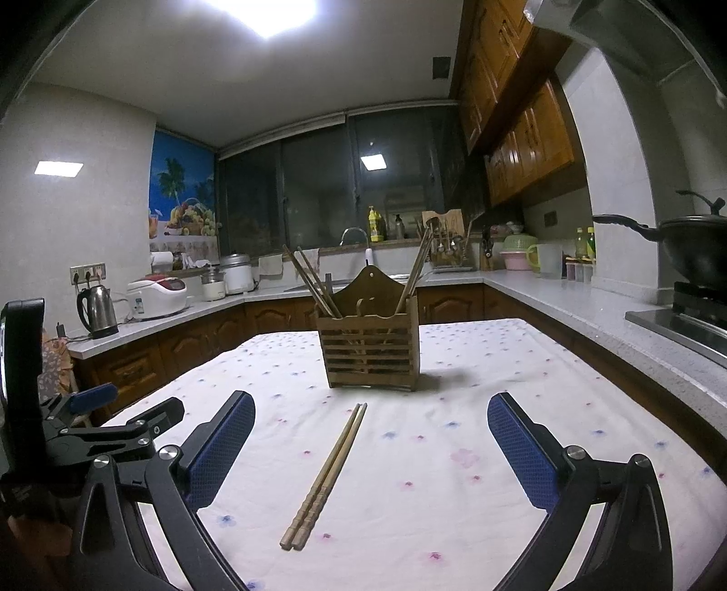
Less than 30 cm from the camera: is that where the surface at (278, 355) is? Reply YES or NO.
NO

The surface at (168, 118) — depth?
135.7 cm

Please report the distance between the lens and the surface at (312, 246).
224.2 cm

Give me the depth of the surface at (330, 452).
27.5 cm

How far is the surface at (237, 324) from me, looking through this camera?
158.0 cm

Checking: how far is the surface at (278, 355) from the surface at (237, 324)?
113.1 cm

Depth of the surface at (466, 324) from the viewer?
72.2 cm

